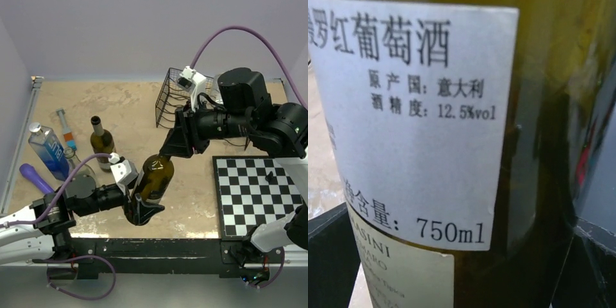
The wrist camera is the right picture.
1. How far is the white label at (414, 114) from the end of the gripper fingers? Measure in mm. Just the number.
103
